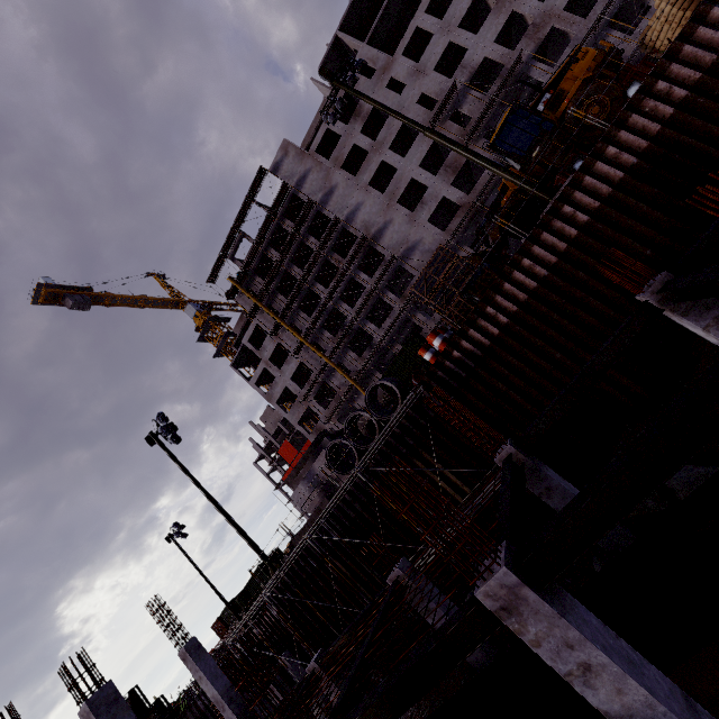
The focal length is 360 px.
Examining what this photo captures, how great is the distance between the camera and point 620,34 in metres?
29.6

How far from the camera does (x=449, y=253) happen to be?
14.3 meters

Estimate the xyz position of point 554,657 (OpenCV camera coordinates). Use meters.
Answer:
(2.33, 3.57, 4.30)

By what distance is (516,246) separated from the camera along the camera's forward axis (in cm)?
4116

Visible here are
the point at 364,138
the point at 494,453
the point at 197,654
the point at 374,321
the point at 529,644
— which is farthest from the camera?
the point at 374,321

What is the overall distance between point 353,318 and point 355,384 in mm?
7223

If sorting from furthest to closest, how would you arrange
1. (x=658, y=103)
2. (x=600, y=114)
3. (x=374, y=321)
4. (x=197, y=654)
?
(x=374, y=321), (x=197, y=654), (x=600, y=114), (x=658, y=103)

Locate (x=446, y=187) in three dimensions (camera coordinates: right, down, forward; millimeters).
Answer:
(8711, -17254, 35969)

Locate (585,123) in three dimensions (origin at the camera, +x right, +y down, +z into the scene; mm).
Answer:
(8422, -8798, 13375)

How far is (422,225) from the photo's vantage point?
122ft

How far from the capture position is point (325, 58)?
40.1 m

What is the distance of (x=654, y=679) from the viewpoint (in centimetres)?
421

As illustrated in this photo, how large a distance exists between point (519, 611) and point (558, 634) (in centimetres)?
45

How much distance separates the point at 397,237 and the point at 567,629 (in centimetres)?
3783

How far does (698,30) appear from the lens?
10.3 meters

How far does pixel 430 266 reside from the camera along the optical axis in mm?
14656

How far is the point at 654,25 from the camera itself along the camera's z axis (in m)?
12.1

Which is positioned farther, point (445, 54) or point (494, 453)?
point (445, 54)

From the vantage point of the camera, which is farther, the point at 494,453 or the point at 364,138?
the point at 364,138

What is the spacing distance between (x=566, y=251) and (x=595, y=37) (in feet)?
106

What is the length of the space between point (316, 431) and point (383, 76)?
39823 millimetres

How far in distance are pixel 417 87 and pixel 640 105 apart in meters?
32.2

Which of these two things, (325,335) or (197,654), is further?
(325,335)
